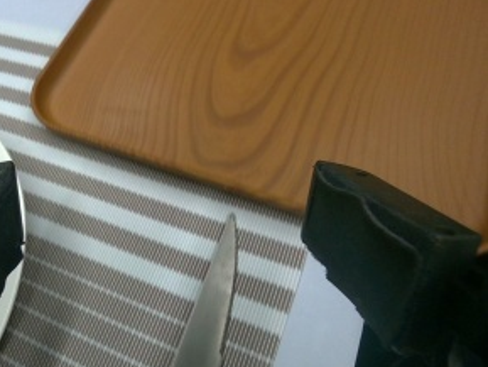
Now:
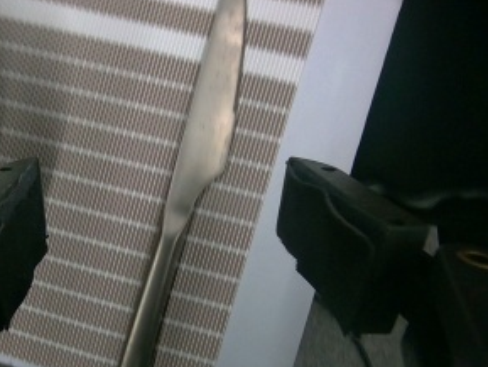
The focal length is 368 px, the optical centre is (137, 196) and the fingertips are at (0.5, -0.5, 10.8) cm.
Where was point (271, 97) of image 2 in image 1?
[256, 344]
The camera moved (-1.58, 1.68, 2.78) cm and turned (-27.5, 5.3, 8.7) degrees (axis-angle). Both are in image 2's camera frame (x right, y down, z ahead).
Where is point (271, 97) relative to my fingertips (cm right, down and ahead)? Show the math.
In image 1: (256, 344)
Lens distortion: small
With the camera's turn undone = (256, 344) rotated by (27.5, -5.3, -8.7) degrees = (220, 144)
Shift in x = 220 - 271 = -51 px
Pixels from centre = 220 - 137 = 83 px
Depth = (focal length · move right - pixels from centre · move ahead) / shift = (368 · (-1.58) - 83 · 2.78) / (-51) = (-581.44 - 230.74) / (-51) = -812.18 / (-51) = 15.9 cm
Right of the camera = (x - centre x) · depth / focal length = (271 - 137) · 15.9 / 368 = 5.8 cm
Down from the camera = (y - centre y) · depth / focal length = (97 - 196) · 15.9 / 368 = -4.3 cm
Offset = (right, down, depth) - fingertips = (5.8, -4.3, 15.9) - (0.5, -0.5, 10.8) = (5.3, -3.8, 5.1) cm
Would closing now pinch that exact spot? no
